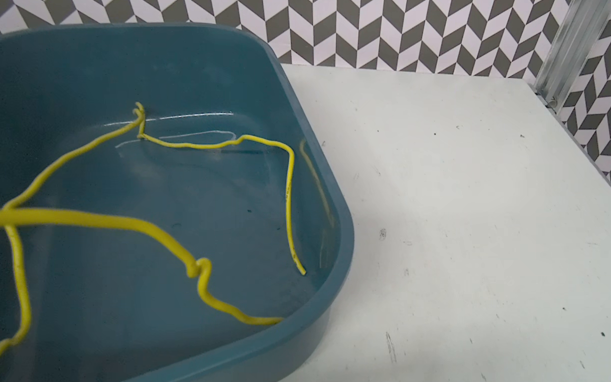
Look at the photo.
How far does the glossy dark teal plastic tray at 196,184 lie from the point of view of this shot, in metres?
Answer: Around 0.286m.
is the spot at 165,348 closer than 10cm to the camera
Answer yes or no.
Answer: no
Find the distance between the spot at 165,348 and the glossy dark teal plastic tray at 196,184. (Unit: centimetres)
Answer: Roughly 12.7cm.
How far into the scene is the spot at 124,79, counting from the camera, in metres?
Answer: Roughly 0.309m from the viewpoint.
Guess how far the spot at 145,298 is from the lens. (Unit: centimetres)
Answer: Maybe 21.6cm.
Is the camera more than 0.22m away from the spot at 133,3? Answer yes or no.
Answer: yes
